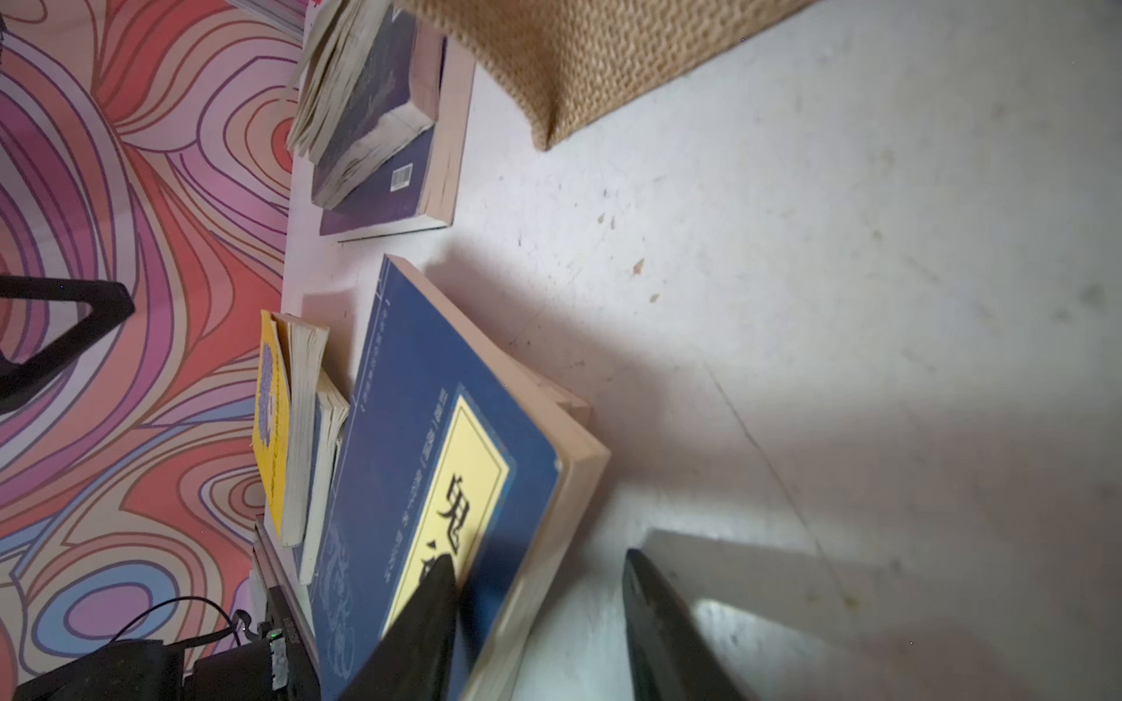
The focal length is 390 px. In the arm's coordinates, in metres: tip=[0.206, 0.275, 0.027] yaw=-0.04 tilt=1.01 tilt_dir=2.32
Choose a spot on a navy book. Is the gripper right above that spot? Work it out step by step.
Navy book: pixel (413, 388)
Where the gripper would land: (544, 573)
Offset right in the image: about -0.058 m
Offset up in the image: about 0.045 m
Image right, in the arm's axes = (cos(yaw), sin(yaw)) = (cos(-0.04), sin(-0.04)) = (0.999, -0.040)
Image up, in the arm's axes = (-sin(yaw), cos(yaw)) = (0.040, 0.999)
Move = offset right * image right + offset up * image up = -0.058 * (0.999, -0.040) + 0.045 * (0.040, 0.999) = (-0.056, 0.047) m
Goal = tip + move = (0.206, 0.275) + (-0.056, 0.047) = (0.150, 0.322) m
Length of the move = sqrt((-0.056)^2 + 0.047^2) = 0.073 m
Lined up (within 0.02 m)? 0.073 >= 0.02, so no
